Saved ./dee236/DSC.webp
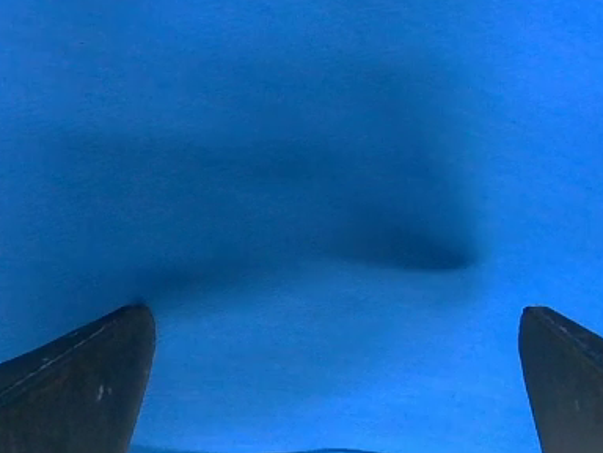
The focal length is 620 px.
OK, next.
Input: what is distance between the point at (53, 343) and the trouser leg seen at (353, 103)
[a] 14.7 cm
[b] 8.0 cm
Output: [b] 8.0 cm
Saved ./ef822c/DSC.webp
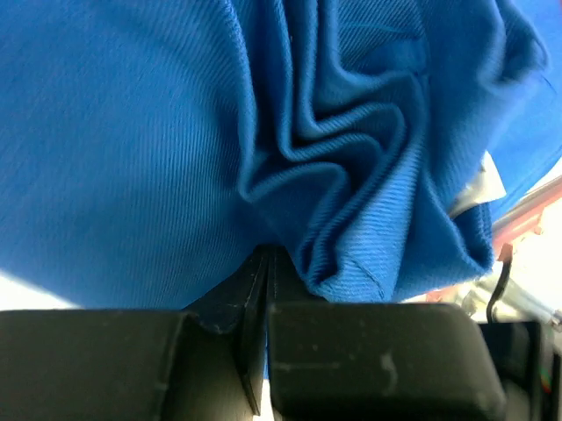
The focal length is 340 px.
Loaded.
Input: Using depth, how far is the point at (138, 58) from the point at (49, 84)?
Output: 2.7 cm
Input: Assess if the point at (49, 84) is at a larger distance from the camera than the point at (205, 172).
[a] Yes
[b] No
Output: [b] No
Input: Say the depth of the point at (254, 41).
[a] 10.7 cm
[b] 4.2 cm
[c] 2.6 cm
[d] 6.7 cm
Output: [a] 10.7 cm
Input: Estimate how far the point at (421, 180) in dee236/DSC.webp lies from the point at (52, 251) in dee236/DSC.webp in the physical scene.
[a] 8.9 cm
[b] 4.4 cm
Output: [a] 8.9 cm
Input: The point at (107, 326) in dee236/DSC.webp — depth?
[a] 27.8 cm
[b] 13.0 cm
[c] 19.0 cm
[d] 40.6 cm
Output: [b] 13.0 cm
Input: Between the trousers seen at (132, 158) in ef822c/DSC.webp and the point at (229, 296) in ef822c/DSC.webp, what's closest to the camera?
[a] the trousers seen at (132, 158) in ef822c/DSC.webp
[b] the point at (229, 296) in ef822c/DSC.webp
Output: [b] the point at (229, 296) in ef822c/DSC.webp
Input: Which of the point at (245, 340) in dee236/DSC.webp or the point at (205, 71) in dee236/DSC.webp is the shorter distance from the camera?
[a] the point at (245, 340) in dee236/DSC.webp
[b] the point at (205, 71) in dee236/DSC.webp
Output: [b] the point at (205, 71) in dee236/DSC.webp
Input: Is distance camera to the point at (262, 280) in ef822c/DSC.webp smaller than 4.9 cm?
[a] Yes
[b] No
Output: [b] No
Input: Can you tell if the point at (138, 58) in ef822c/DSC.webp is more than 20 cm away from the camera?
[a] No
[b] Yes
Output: [a] No
